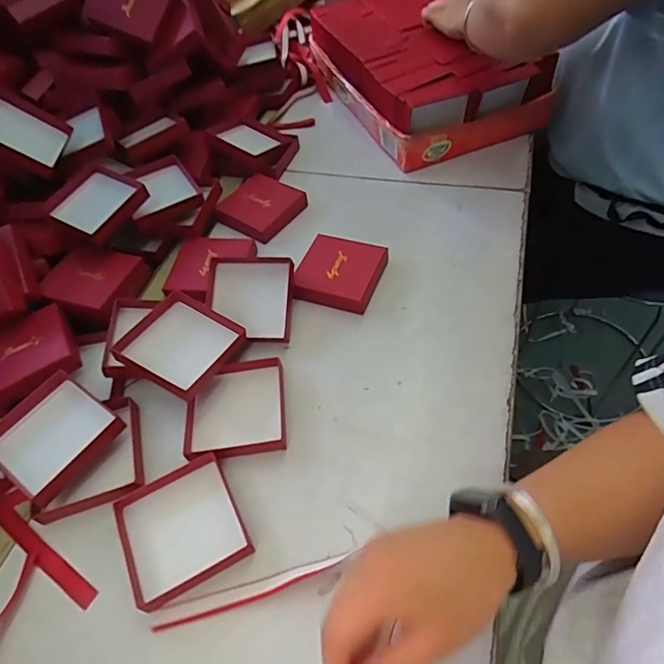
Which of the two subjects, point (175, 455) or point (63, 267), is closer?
point (175, 455)

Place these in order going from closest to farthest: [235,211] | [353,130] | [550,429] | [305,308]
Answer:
[305,308], [235,211], [353,130], [550,429]

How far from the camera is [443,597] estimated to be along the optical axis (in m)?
0.258

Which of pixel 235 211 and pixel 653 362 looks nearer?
pixel 653 362

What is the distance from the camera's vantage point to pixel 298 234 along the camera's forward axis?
648 mm

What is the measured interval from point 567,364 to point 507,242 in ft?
2.917

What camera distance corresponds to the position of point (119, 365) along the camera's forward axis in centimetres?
46.0

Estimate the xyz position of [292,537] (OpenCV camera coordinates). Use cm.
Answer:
(-3.2, 16.8, 38.8)

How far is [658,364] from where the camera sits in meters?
0.365

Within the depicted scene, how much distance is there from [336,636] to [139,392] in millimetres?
325

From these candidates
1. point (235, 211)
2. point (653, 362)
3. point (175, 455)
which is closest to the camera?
point (653, 362)

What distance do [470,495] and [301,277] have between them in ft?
0.993

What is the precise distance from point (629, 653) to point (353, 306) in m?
0.361

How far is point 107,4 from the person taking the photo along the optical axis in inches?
26.24

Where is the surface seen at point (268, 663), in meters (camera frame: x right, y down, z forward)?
(-0.045, 0.237, 0.337)

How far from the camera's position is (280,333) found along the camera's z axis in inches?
19.31

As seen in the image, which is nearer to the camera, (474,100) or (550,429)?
(474,100)

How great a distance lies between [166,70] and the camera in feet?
2.244

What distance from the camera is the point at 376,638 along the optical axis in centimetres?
25.3

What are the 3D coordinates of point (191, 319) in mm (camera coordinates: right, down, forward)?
(-151, -13, 507)

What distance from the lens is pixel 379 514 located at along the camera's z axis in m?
0.391

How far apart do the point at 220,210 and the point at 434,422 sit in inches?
15.49

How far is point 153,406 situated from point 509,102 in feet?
1.961
